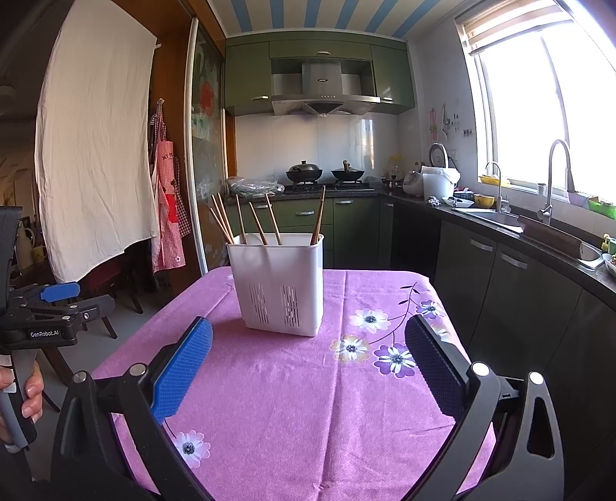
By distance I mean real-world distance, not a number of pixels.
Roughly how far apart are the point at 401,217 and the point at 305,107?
1352 millimetres

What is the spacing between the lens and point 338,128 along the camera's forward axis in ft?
7.101

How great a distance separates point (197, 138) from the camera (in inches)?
51.29

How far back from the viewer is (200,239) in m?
1.321

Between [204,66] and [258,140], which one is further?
[258,140]

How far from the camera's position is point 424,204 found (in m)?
1.179

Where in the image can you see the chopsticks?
(258, 225)

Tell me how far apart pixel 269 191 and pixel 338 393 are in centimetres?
183.9

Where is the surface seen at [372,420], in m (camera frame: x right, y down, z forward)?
(0.076, 0.189, 0.215)

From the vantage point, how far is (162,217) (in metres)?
1.181

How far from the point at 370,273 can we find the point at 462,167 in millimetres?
1483

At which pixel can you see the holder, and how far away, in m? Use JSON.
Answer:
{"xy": [283, 285], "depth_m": 0.346}

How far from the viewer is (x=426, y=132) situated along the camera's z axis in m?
1.752

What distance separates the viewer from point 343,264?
2.066 m

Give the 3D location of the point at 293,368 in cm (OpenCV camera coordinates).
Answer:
(-1.8, 16.0, 30.8)

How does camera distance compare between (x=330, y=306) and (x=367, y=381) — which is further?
(x=330, y=306)

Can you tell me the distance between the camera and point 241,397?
25.7 cm

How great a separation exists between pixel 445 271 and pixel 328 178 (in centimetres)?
157.4

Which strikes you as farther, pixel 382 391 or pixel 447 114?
pixel 447 114
